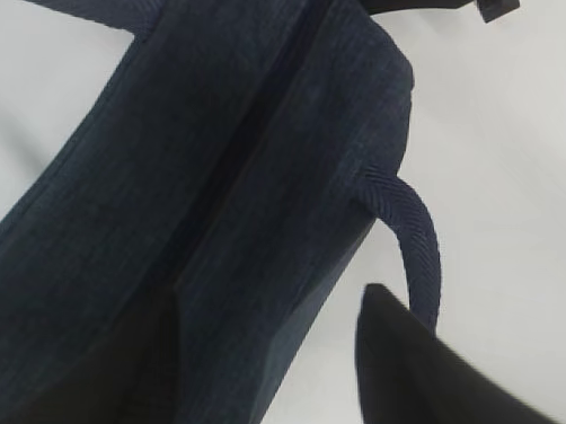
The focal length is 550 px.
### Depth to the point at (x=531, y=377), please.
1) 15 inches
2) 29 inches
1) 15 inches

### Work out how far the point at (x=553, y=40) is from the camera's viewpoint.
1) 7 inches
2) 23 inches
3) 10 inches
4) 15 inches
4) 15 inches

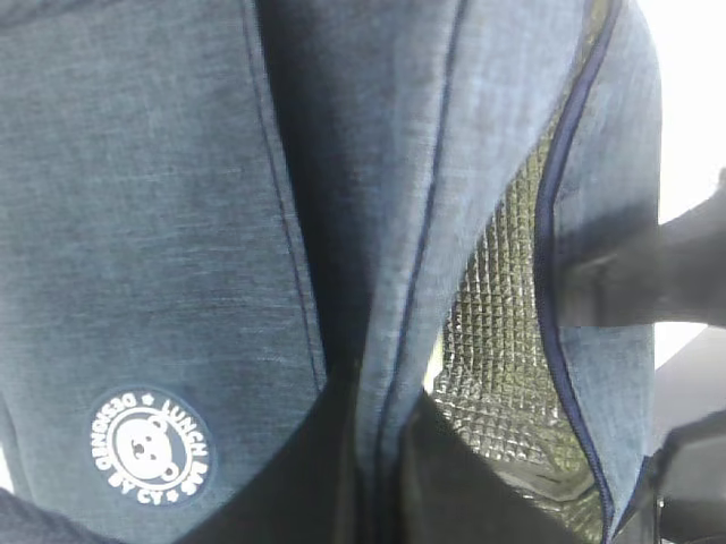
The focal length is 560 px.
### Depth to the point at (x=317, y=456), please.
1) 6 inches
2) 3 inches
2) 3 inches

### Work out how far the point at (x=439, y=451) is from the camera's viewpoint.
1) 5 inches
2) 9 inches
3) 3 inches
4) 15 inches
3) 3 inches

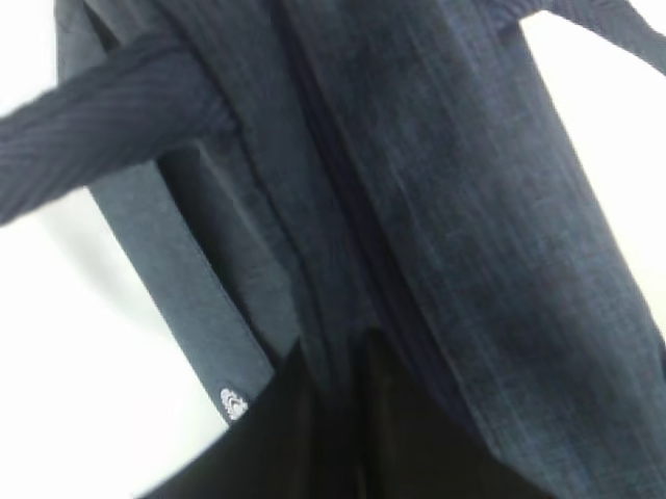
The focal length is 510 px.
### Depth to the point at (x=31, y=61), please.
1) 5 inches
2) 9 inches
2) 9 inches

### Work out how far the point at (x=82, y=215) is from the camera's viewpoint.
1) 15 inches
2) 10 inches
2) 10 inches

